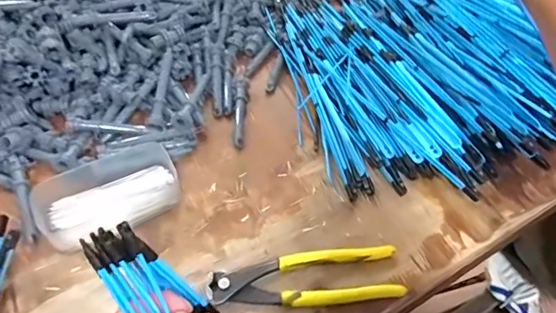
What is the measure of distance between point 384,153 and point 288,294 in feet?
0.59

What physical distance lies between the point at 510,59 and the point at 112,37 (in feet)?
1.53

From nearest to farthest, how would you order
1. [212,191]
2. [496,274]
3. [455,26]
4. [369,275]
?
1. [369,275]
2. [212,191]
3. [455,26]
4. [496,274]

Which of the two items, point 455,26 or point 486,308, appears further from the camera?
point 486,308

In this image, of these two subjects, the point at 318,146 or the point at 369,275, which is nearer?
the point at 369,275

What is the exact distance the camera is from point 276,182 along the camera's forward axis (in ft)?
1.56

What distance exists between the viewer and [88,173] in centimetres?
47.1

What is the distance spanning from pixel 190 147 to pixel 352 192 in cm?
18.0

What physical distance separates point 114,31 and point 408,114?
0.35 metres

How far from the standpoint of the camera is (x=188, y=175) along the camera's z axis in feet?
1.59

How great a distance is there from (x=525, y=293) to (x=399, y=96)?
27.58 inches

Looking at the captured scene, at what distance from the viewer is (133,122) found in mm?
538

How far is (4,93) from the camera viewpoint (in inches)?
20.47

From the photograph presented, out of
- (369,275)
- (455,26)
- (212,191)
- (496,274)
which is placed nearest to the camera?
(369,275)

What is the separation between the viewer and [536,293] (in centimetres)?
91.7

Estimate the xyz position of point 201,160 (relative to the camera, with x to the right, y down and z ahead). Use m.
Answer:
(-0.079, 0.004, 0.495)

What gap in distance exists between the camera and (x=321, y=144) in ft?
1.64

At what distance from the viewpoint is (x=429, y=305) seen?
1.00 meters

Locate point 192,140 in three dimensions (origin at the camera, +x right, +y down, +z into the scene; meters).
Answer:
(-0.090, -0.017, 0.505)

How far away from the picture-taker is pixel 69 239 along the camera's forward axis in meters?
0.43

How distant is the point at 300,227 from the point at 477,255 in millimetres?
170

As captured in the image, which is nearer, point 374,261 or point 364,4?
point 374,261

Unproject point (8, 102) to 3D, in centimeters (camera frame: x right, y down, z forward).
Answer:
(-28.1, -5.8, 51.8)
